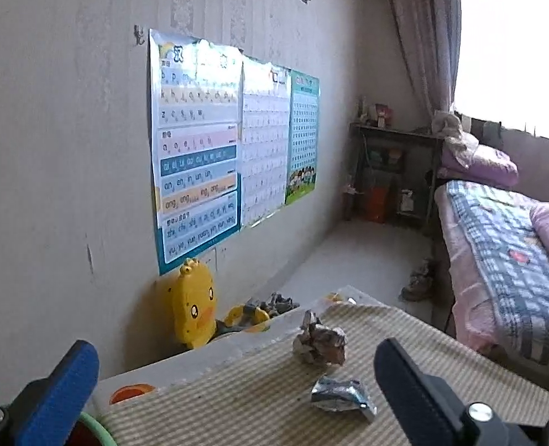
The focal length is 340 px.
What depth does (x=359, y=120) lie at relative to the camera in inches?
98.79

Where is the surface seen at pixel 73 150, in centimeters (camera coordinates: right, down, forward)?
(-35.1, -13.6, 51.8)

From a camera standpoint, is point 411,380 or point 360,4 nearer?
point 411,380

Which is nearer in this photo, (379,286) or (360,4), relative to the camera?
(379,286)

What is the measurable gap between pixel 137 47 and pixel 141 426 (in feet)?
2.22

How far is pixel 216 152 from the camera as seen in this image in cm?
93.7

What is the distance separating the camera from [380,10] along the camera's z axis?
2.37 metres

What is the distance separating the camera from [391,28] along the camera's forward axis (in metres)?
2.39

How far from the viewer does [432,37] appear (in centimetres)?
222.1

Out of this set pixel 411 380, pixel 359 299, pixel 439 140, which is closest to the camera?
pixel 411 380

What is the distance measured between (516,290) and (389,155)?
6.985 feet

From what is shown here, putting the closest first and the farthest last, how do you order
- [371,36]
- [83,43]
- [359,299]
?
[83,43] < [359,299] < [371,36]

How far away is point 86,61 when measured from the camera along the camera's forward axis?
0.49 meters

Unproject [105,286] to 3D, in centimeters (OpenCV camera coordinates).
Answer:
(-35.1, 12.9, 64.2)

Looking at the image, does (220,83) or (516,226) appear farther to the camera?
(516,226)

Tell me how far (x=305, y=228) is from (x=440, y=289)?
780mm

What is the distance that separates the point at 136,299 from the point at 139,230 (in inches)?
6.56

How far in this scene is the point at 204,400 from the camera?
38.8 centimetres

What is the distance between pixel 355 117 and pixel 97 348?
242.7 cm

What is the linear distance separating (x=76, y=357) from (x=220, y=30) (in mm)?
955

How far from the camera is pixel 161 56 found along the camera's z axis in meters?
0.67

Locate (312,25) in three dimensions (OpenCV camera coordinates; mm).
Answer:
(202, -951, 1437)

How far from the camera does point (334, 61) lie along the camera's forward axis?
1.82m
